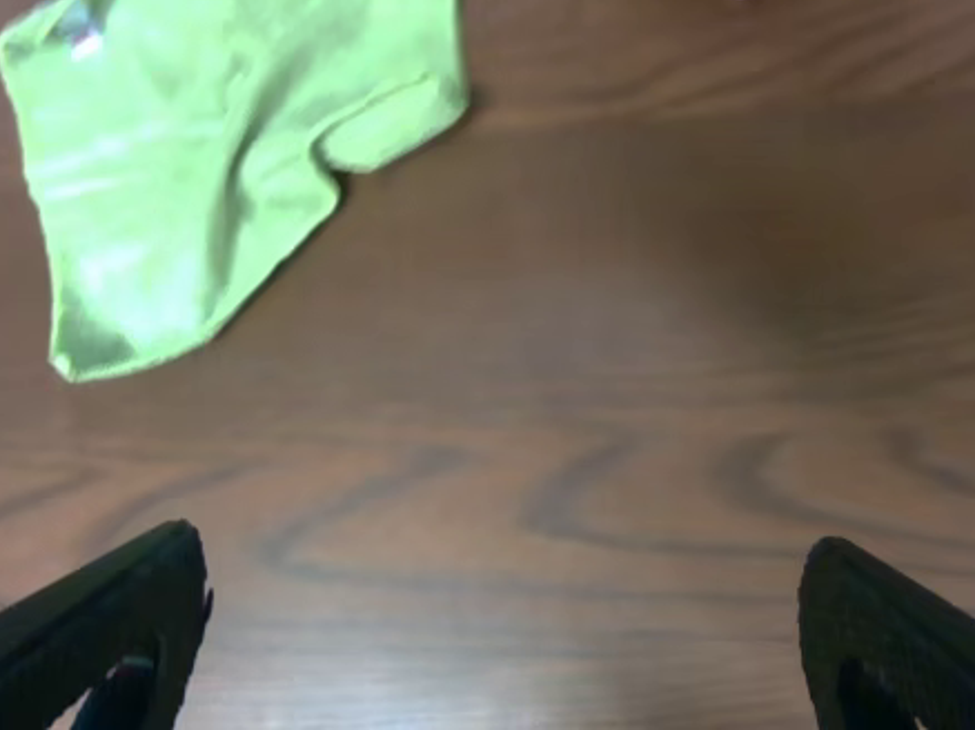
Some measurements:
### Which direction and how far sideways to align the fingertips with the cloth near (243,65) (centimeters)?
It's 16.2 centimeters left.

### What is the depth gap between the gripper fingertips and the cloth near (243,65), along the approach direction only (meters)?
Roughly 0.398 meters.

